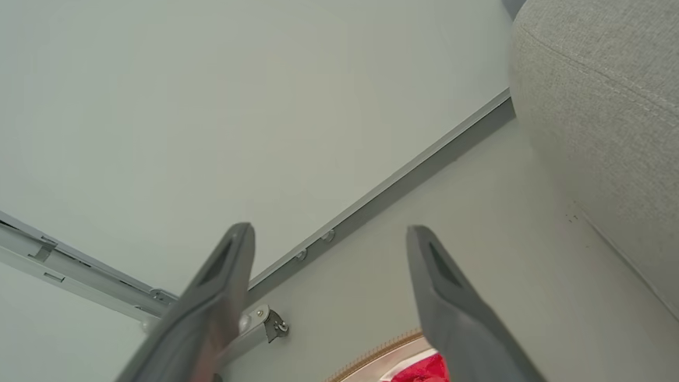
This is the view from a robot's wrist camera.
In terms of distance to the camera, which is greater: pixel (160,1) or pixel (604,84)?
Answer:
Pixel (160,1)
For this image, is the camera closer to pixel (79,305) or not, when compared with pixel (219,269)?
Answer:
No
Give me the range from the camera to pixel (103,146). I need it in centimetres. No need to be exact.
Answer:
67 cm
Distance of pixel (604,84) relative to pixel (160,1), in centimetres? No need to be exact.
Answer:
56 cm
Please report the distance between the lens and pixel (58,173). I need it in centimetres. No need to be exact.
Answer:
68 cm
At what distance from the camera does pixel (79,380) appear, in centimetres? No need to be exact.
Answer:
63 cm
